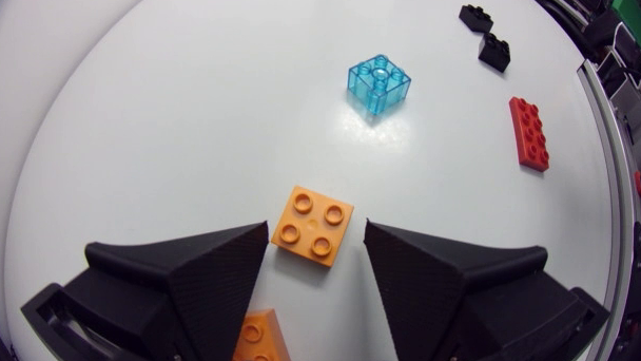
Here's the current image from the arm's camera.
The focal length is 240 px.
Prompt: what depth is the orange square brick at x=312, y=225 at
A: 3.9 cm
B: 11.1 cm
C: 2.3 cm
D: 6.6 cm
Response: B

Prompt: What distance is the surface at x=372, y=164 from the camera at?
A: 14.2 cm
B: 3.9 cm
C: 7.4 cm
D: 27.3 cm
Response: A

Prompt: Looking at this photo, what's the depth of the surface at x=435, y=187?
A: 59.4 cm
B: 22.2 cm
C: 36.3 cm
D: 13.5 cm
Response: D

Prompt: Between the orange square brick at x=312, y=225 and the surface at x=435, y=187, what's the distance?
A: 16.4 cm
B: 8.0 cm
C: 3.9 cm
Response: B

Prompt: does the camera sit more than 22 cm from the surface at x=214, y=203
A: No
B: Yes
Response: A

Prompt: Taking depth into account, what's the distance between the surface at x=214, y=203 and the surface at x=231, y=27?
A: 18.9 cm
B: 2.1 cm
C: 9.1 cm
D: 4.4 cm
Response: A

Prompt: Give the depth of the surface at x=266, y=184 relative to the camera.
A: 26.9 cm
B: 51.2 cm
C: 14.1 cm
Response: C

